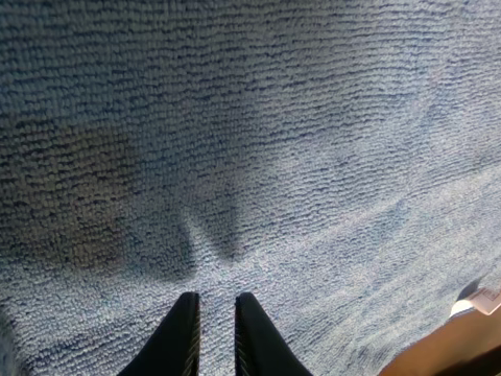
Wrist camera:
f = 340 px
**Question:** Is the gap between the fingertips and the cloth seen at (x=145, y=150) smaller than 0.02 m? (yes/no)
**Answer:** no

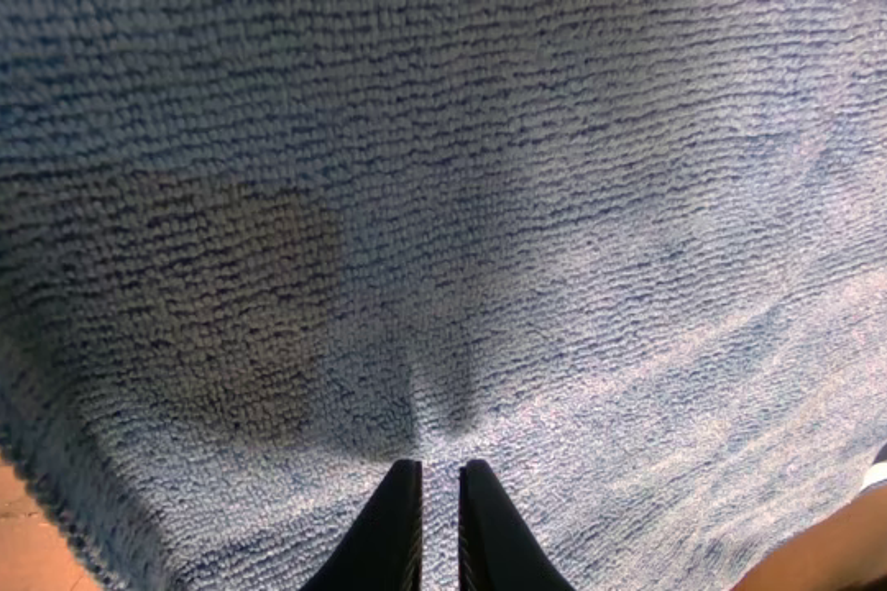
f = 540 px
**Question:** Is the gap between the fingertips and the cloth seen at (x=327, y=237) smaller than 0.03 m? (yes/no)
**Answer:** no

